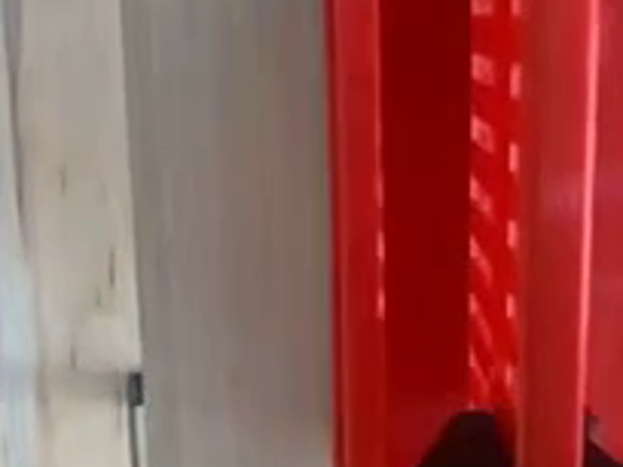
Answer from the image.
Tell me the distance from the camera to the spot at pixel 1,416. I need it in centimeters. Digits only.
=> 31.9
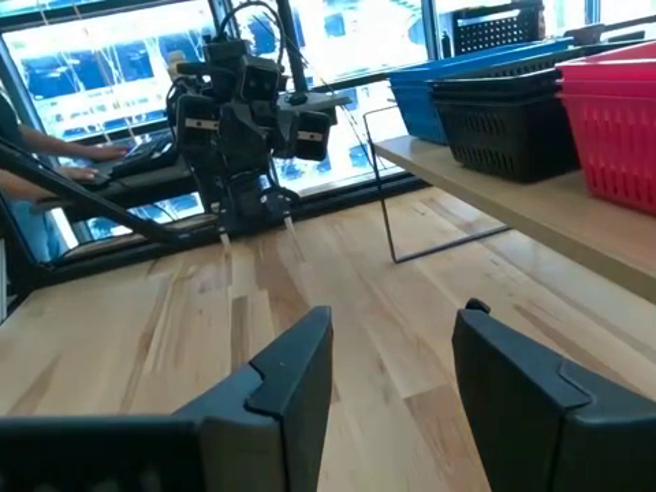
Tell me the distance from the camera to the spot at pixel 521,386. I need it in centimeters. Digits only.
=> 7.0
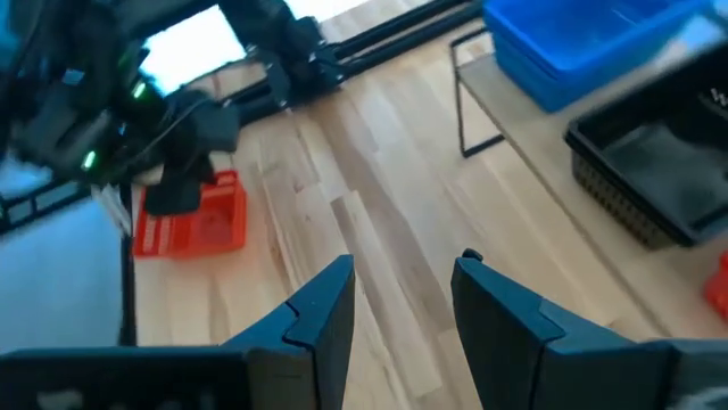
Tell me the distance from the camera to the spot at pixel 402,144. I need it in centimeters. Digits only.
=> 56.2
